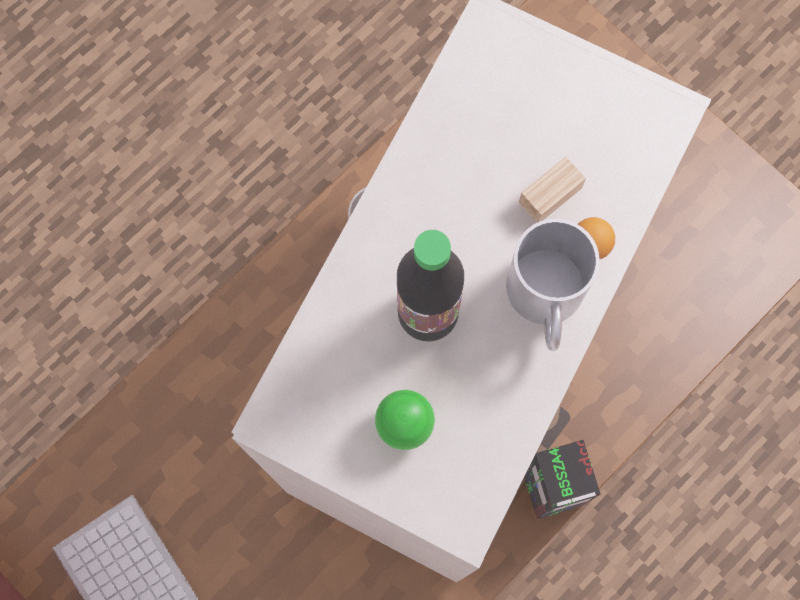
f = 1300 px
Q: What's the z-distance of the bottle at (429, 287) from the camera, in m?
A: About 1.1 m
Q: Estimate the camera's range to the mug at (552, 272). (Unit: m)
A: About 1.3 m
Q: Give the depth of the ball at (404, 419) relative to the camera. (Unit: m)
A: About 1.2 m
